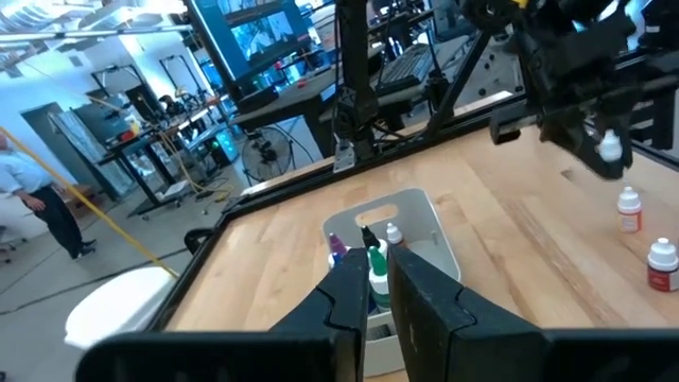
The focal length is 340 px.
### If the gripper moves 300 millimeters in the direction it points, is it still short of the white-capped bottle at column 628, row 200, or not?
no

### What's the left-right separation from the fingertips to the white-capped bottle at column 628, row 200, in millimetres? Number only. Count right as positive.
269

